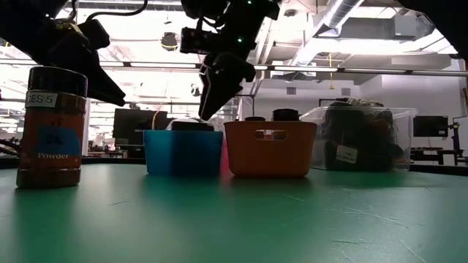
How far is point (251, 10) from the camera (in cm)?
36.7
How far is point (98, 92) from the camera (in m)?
0.439
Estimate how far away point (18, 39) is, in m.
0.353
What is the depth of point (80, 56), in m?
0.349
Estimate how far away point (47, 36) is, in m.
0.363
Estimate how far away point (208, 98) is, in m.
0.364
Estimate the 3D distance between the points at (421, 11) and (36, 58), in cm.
63.3
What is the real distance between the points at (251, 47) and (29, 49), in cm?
33.3
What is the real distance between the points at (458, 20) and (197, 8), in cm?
40.8
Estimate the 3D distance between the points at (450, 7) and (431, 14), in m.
0.030
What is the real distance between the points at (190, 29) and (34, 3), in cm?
24.4
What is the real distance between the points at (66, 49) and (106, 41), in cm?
13.1
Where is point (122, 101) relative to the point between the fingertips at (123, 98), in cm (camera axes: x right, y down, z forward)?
-1.4, 0.2, 2.5
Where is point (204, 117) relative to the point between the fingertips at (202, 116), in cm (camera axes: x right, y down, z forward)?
0.7, 0.3, -2.9
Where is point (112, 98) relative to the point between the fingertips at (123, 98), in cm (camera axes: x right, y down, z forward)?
-2.9, -0.3, 1.9
